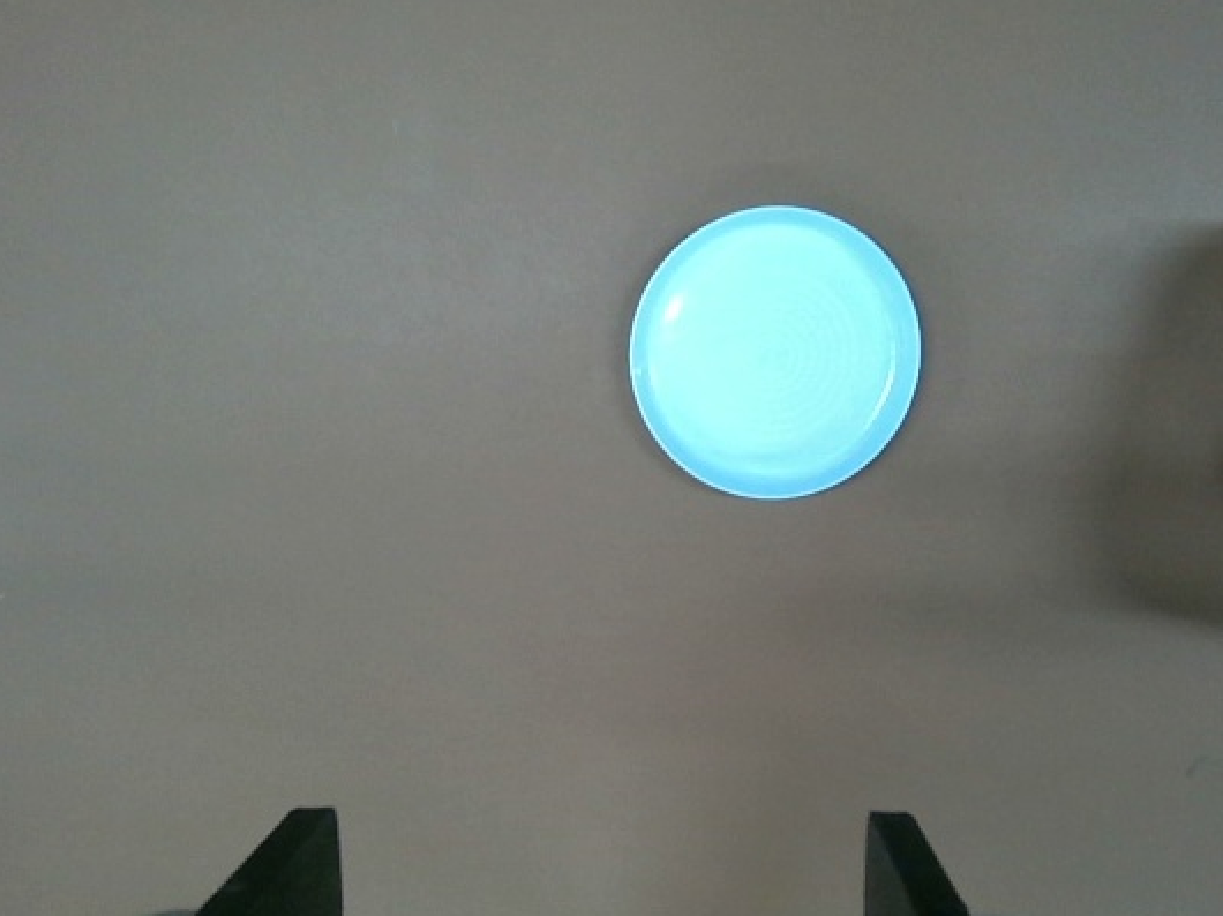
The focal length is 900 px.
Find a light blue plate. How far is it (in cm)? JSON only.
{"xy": [776, 340], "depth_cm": 58.4}
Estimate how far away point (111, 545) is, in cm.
65.7
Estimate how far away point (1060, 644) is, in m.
0.615
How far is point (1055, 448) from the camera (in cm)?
59.0
